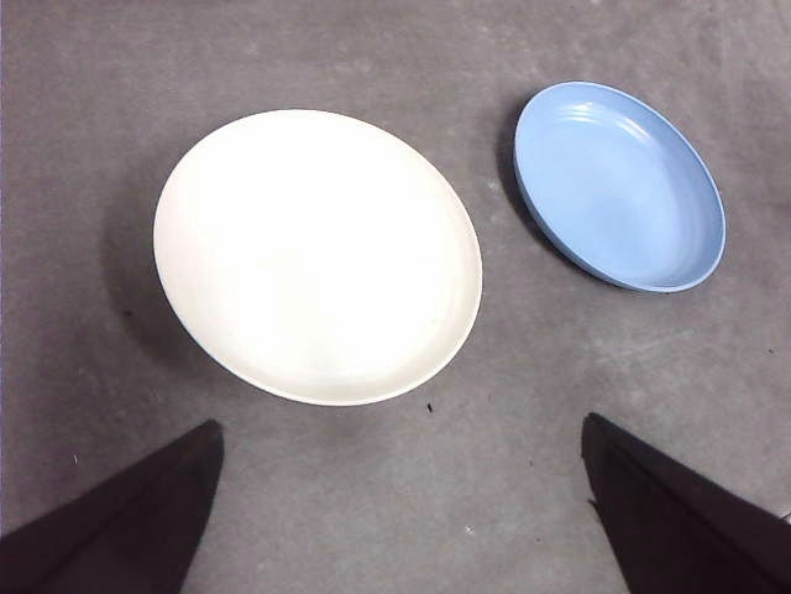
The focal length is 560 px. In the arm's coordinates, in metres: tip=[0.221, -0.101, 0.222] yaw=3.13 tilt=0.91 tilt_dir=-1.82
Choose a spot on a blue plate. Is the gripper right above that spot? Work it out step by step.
Blue plate: pixel (618, 185)
Where the gripper would land: (292, 539)
Gap right in the picture ≈ 0.252 m
Gap up in the picture ≈ 0.290 m
Picture right, in the arm's axes = (cos(yaw), sin(yaw)) = (cos(3.13), sin(3.13)) = (-1.000, 0.012)
Picture up, in the arm's axes = (-sin(yaw), cos(yaw)) = (-0.012, -1.000)
Move = gap right * picture right + gap up * picture up = 0.252 * (-1.000, 0.012) + 0.290 * (-0.012, -1.000) = (-0.255, -0.287) m
Goal = tip + move = (0.221, -0.101) + (-0.255, -0.287) = (-0.034, -0.388) m
Length of the move = sqrt((-0.255)^2 + (-0.287)^2) = 0.384 m
Lined up (within 0.02 m)? 0.384 >= 0.02, so no
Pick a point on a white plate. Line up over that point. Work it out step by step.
White plate: pixel (318, 258)
Where the gripper would land: (292, 539)
Gap right in the picture ≈ -0.001 m
Gap up in the picture ≈ 0.168 m
Picture right, in the arm's axes = (cos(yaw), sin(yaw)) = (cos(3.13), sin(3.13)) = (-1.000, 0.012)
Picture up, in the arm's axes = (-sin(yaw), cos(yaw)) = (-0.012, -1.000)
Move = gap right * picture right + gap up * picture up = -0.001 * (-1.000, 0.012) + 0.168 * (-0.012, -1.000) = (-0.001, -0.168) m
Goal = tip + move = (0.221, -0.101) + (-0.001, -0.168) = (0.220, -0.269) m
Length of the move = sqrt((-0.001)^2 + (-0.168)^2) = 0.168 m
Already lined up (within 0.02 m)? 0.168 >= 0.02, so no
